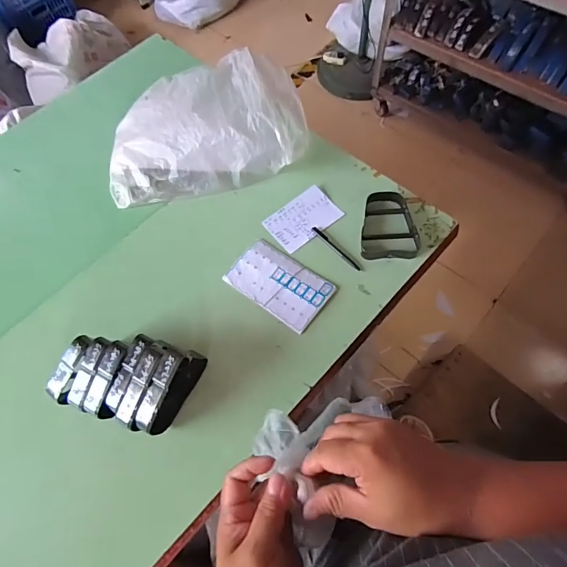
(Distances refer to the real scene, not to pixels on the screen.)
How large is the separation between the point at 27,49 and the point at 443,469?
232.1 centimetres

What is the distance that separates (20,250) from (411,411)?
4.337 ft

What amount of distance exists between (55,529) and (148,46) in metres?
1.222

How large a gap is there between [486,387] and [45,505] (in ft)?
4.014

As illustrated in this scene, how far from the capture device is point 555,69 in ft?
4.367

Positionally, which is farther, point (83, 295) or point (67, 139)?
point (67, 139)

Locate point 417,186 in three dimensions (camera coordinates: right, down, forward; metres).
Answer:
(0.690, -0.501, 2.023)

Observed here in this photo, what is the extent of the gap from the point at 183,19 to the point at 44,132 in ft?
4.962

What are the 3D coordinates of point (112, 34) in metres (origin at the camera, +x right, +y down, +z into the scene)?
(-0.820, -1.192, 1.882)

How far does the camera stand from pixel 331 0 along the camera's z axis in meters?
2.207

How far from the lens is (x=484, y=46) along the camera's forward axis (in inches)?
54.99

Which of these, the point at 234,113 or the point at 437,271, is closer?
the point at 234,113

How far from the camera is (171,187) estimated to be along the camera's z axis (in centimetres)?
89.6

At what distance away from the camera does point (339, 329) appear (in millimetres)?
749

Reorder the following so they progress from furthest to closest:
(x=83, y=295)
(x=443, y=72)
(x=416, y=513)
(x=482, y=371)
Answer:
1. (x=443, y=72)
2. (x=482, y=371)
3. (x=83, y=295)
4. (x=416, y=513)

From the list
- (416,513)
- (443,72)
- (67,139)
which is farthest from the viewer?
(443,72)

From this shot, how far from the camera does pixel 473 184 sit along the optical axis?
1881 mm

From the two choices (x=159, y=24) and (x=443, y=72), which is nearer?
(x=443, y=72)

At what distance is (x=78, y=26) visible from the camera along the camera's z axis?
173.3cm

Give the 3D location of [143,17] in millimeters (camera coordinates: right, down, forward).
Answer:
(-813, -1551, 2290)

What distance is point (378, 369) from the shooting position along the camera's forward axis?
55.38 inches

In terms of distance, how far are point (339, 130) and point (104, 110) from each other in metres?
1.219

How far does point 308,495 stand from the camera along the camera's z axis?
1.027ft
